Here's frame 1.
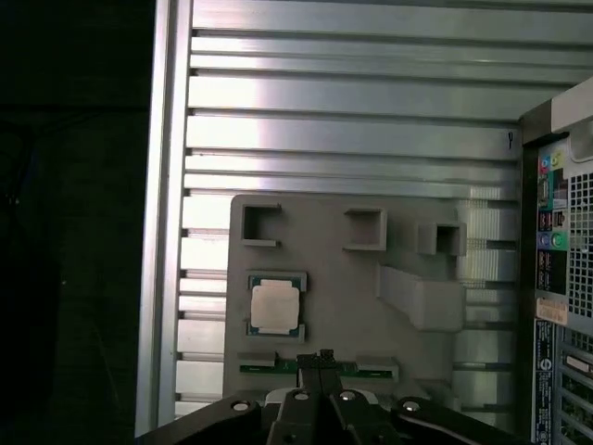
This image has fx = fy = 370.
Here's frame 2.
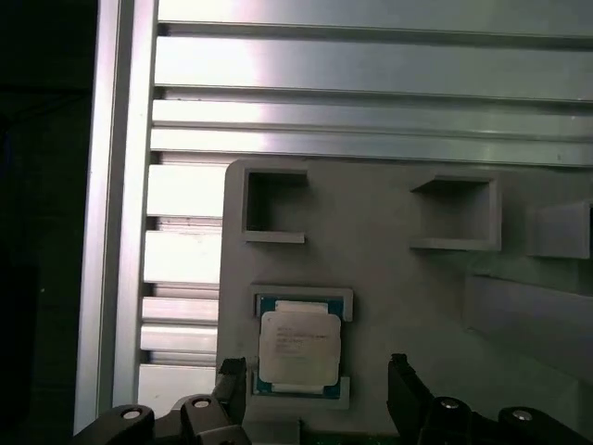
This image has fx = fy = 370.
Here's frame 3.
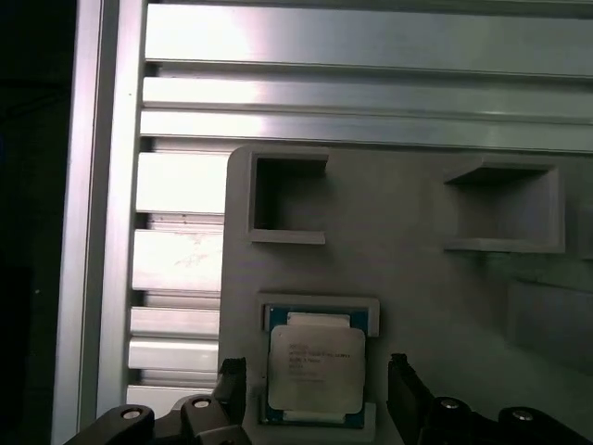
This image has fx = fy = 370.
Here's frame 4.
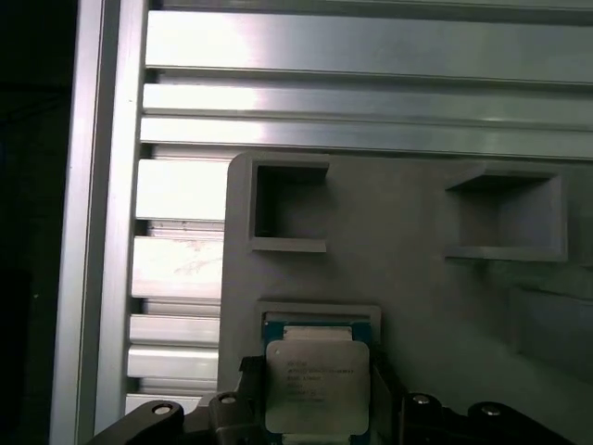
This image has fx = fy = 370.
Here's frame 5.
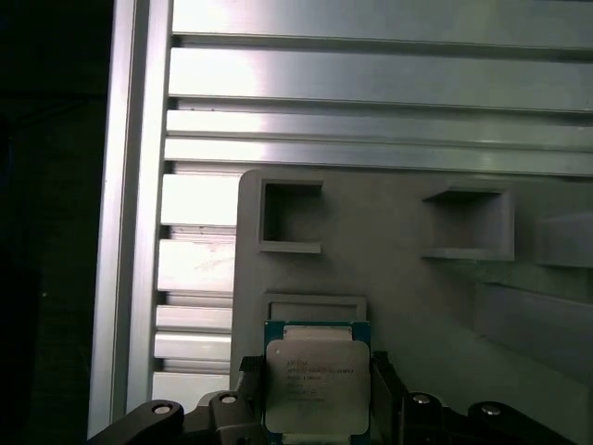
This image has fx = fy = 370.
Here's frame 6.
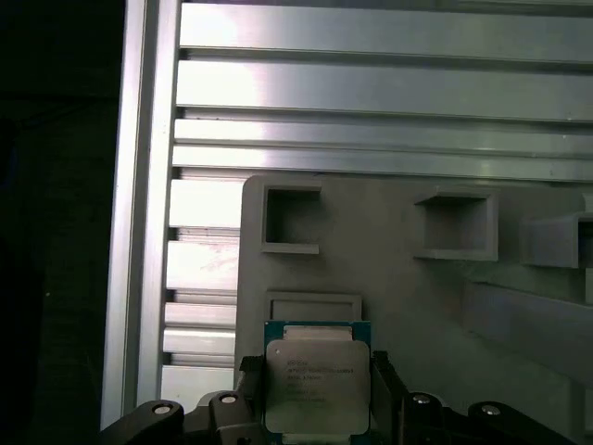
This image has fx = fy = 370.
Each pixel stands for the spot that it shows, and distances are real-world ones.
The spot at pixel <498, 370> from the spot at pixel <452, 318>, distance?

roughly 4.3 cm

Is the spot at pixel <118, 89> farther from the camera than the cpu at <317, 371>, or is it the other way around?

the spot at pixel <118, 89>

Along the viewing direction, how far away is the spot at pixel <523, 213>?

roughly 23.2 cm

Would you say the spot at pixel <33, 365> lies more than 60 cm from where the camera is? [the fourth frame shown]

yes

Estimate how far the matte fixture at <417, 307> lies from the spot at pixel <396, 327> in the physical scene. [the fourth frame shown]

roughly 1.4 cm

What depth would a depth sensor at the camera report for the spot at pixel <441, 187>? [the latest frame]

roughly 19.4 cm

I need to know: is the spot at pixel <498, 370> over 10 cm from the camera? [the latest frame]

yes

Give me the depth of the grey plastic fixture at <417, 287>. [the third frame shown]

roughly 18.1 cm

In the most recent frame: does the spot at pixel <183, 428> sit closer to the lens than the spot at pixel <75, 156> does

yes

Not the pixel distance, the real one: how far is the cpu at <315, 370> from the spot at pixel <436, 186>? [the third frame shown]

roughly 10.6 cm

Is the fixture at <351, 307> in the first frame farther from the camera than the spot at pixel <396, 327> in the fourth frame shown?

yes

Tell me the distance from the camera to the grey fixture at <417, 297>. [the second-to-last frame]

roughly 21.4 cm

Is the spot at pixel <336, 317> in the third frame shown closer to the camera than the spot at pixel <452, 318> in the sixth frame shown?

yes

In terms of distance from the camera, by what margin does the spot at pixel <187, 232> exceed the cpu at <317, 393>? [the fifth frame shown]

roughly 7.8 cm

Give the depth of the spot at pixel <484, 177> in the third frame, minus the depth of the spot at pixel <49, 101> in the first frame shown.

-104.8 cm

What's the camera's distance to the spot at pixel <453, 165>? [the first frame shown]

roughly 36.1 cm

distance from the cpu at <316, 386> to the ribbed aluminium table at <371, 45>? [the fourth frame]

roughly 16.9 cm

